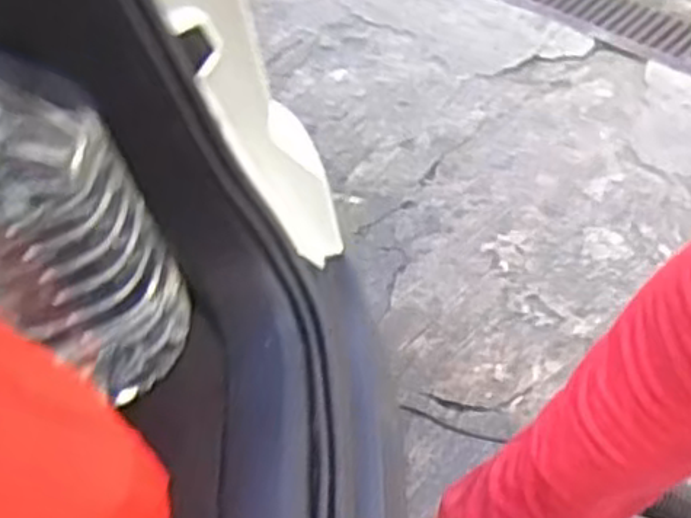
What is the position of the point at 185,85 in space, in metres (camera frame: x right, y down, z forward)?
(-0.118, -0.131, 0.769)

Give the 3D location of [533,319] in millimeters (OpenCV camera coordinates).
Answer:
(331, 105, 1638)

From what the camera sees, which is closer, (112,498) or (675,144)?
(112,498)

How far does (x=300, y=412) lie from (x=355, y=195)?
113.5 cm

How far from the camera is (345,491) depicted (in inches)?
31.06

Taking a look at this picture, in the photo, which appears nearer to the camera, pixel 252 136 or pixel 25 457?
pixel 25 457

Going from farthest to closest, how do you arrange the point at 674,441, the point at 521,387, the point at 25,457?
the point at 521,387 > the point at 25,457 > the point at 674,441

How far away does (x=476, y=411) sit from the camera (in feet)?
5.09

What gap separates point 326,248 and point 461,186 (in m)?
0.95

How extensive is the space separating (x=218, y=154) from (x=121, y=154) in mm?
75

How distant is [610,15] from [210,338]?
5.068ft

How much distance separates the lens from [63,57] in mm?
759

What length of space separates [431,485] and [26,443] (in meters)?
0.90

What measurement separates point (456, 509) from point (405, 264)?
119.1 centimetres

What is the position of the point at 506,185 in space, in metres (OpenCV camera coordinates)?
(0.320, -0.145, 1.860)

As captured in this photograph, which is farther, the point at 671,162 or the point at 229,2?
the point at 671,162

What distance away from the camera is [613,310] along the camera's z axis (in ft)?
5.32

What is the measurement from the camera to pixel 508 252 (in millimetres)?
1748

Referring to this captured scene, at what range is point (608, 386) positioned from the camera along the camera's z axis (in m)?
0.50

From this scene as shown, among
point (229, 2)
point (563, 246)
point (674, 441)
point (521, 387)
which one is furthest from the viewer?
point (563, 246)

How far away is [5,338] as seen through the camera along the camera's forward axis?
67.6 centimetres

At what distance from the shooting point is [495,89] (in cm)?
205.2

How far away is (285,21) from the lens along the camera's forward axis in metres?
2.33
